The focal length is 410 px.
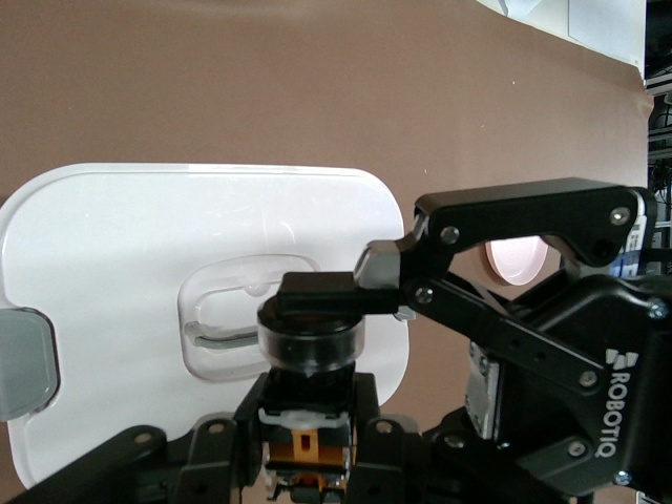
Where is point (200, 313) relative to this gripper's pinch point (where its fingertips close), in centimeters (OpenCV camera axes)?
(-9.3, -2.0, 13.8)

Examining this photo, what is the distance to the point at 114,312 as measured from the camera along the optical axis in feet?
0.885

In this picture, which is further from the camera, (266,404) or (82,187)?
(82,187)

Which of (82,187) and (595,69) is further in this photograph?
(595,69)

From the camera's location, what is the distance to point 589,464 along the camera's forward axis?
0.129 m

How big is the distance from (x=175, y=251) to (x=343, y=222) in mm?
149

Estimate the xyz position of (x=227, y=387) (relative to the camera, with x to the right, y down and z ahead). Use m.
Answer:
(-0.087, 0.103, 0.317)

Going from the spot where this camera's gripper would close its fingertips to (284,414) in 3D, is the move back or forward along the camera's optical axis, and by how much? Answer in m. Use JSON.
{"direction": "back", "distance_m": 0.042}

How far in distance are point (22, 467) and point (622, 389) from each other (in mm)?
321

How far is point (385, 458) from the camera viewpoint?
0.324ft

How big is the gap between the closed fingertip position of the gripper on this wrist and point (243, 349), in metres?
0.172

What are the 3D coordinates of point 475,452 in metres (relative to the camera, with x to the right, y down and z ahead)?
(0.035, 0.051, 0.105)

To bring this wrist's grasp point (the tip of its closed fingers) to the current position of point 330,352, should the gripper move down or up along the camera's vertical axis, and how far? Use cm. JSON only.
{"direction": "up", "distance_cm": 3.4}

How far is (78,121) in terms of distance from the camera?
38.2 cm

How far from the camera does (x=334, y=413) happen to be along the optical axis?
12.1 centimetres

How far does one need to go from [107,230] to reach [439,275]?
0.235 meters

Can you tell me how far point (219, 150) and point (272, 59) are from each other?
13.3 cm

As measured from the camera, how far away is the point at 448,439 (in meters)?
0.110

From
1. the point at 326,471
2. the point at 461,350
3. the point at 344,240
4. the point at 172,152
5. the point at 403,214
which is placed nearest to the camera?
the point at 326,471

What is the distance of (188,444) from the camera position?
0.381ft

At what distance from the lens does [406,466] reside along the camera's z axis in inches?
4.12

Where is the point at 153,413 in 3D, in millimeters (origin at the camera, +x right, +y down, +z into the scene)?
(-132, 111, 286)

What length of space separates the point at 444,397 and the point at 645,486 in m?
0.581

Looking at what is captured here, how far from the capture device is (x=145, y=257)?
10.99 inches

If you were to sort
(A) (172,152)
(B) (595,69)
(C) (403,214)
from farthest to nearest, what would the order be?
(B) (595,69) > (C) (403,214) > (A) (172,152)
